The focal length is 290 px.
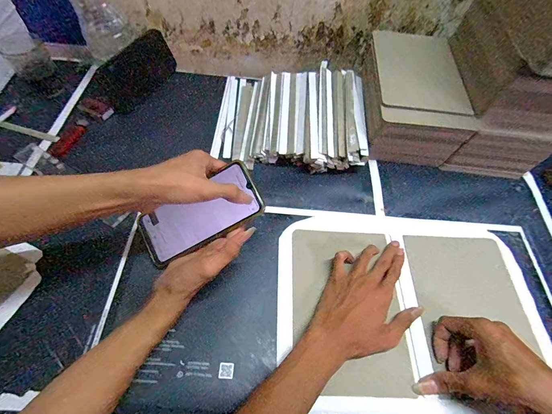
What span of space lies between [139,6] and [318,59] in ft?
1.271

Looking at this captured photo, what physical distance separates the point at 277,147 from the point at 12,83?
483 millimetres

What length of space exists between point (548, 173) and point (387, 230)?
33.0cm

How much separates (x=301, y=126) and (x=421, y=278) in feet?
1.010

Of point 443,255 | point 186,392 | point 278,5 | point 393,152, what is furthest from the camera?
point 278,5

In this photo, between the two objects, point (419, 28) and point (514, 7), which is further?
point (419, 28)

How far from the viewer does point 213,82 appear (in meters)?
0.622

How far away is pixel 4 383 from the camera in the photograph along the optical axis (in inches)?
12.82

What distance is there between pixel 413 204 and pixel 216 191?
1.094 feet

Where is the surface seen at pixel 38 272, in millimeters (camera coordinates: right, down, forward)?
(-313, 86, 389)

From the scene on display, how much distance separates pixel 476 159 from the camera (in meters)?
0.515

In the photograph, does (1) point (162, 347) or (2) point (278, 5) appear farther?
(2) point (278, 5)

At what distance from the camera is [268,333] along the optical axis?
37.2 centimetres

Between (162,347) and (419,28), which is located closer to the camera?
(162,347)

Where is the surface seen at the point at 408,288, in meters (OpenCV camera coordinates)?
(0.186, 0.115, 0.416)

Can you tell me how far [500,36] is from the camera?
45.4cm

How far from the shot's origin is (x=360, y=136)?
50.5cm

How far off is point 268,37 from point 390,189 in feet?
1.401

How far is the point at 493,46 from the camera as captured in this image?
46.8 centimetres

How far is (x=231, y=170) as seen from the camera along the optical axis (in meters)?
0.377

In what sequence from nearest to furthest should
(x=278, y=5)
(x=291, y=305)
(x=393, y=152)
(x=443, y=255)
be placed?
(x=291, y=305) → (x=443, y=255) → (x=393, y=152) → (x=278, y=5)

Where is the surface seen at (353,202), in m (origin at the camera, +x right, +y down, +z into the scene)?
(0.128, -0.007, 0.489)

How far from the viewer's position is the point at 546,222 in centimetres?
50.0
